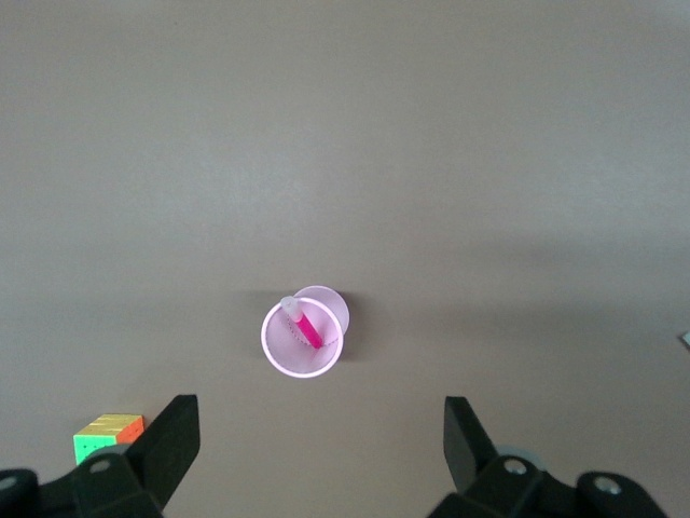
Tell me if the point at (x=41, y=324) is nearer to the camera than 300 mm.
no
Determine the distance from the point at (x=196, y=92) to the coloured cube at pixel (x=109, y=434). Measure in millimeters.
458 mm
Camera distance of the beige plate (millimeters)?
This image doesn't seem to have a beige plate in it.
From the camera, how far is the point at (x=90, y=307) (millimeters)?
583 mm
